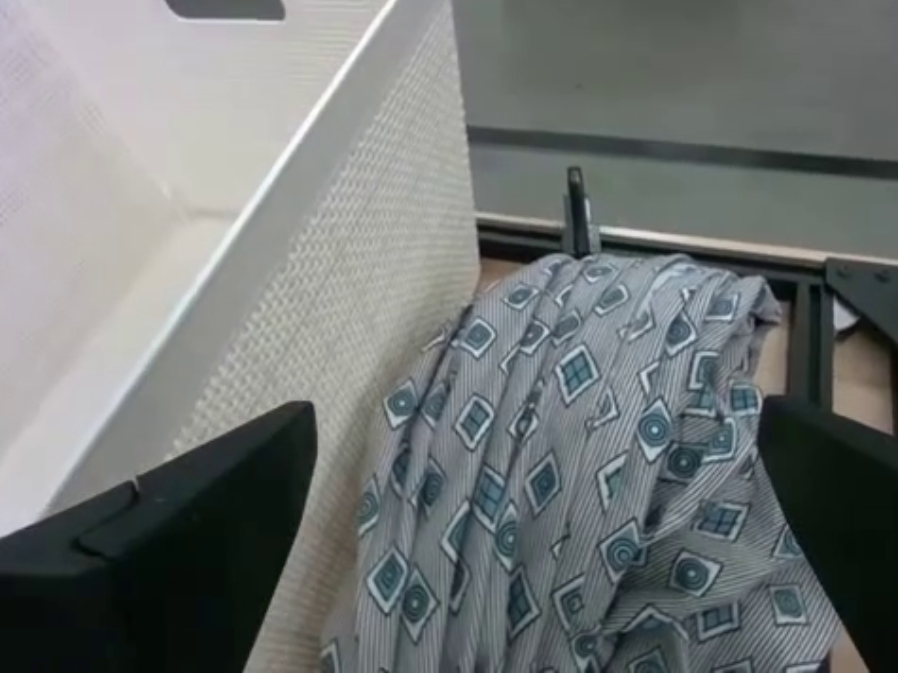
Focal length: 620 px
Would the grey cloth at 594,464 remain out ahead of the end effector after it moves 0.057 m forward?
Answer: Yes.
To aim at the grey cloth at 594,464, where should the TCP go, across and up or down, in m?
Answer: Right by 0.025 m, down by 0.067 m.
